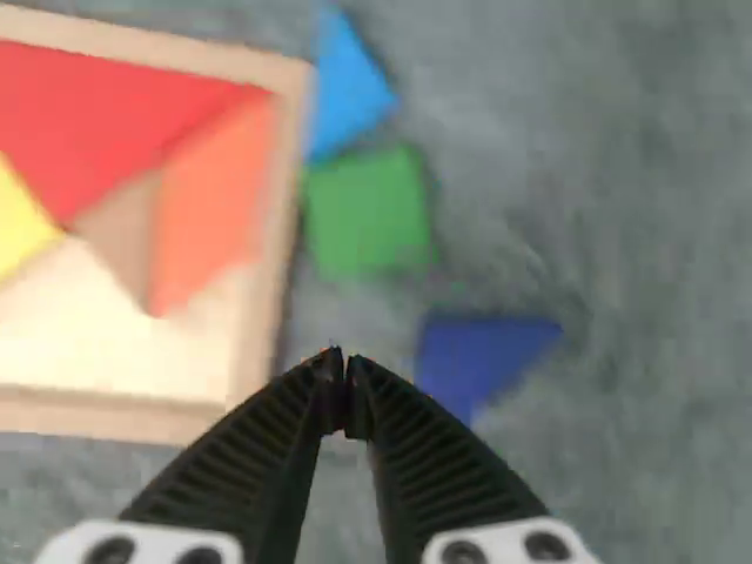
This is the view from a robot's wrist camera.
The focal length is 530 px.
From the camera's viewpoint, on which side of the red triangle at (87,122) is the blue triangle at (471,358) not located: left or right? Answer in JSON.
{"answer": "left"}
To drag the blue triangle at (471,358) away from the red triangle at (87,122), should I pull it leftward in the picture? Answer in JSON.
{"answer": "no"}
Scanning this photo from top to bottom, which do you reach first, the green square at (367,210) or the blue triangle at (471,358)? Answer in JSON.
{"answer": "the green square"}
